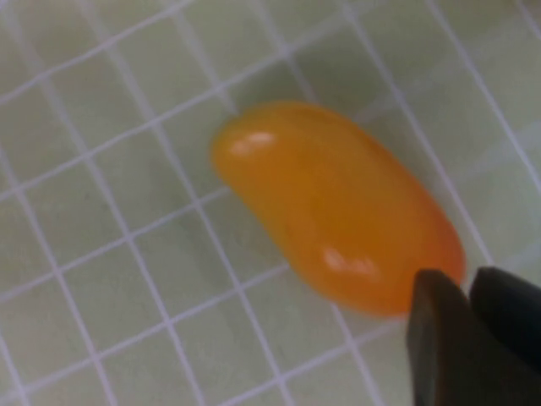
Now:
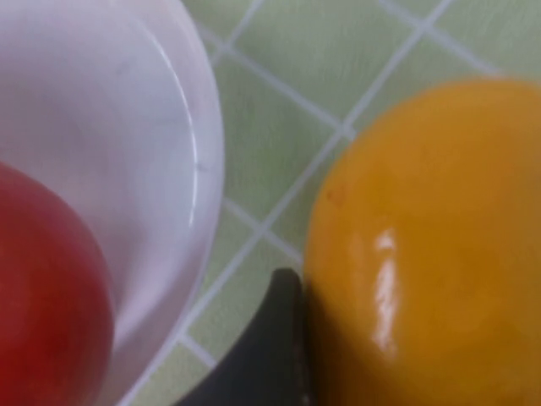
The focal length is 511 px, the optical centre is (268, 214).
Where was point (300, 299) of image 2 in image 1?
on the gripper
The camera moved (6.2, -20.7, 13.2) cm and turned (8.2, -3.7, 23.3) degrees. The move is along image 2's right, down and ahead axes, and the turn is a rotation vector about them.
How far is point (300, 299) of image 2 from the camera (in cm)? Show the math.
Match in image 1: it moves with the camera, so can't triangulate
Estimated depth ≈ 9.8 cm
